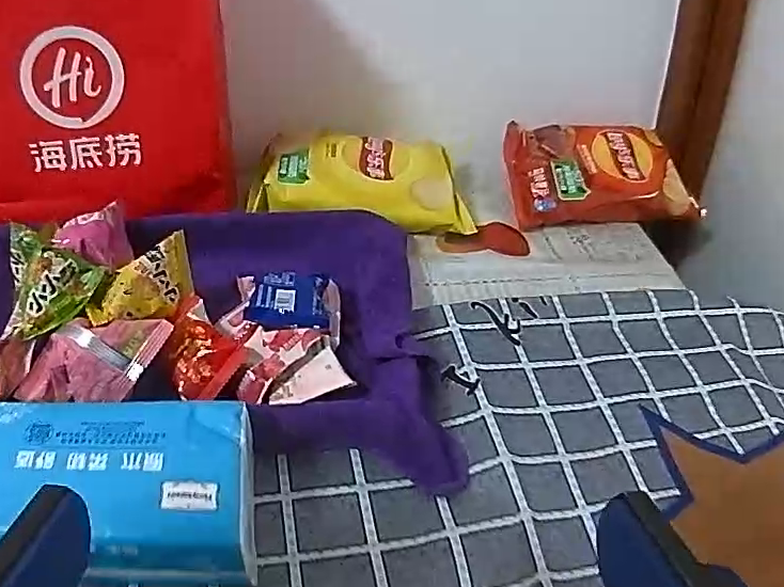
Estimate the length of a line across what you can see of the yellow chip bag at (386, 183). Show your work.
Physical size ≈ 16.8 cm
Edges: (262, 171), (456, 190)
Size in the image = √((456 − 262)² + (190 − 171)²) = 195 px
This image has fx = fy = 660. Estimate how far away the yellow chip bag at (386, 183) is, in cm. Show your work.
Distance = focal length × physical size ÷ size in the image = 660 × 16.8 ÷ 195 = 56.9 cm
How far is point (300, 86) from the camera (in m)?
0.60
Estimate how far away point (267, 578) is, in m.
0.32
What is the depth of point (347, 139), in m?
0.58
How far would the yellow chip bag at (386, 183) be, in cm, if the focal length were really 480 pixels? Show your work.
Distance = focal length × physical size ÷ size in the image = 480 × 16.8 ÷ 195 = 41.4 cm
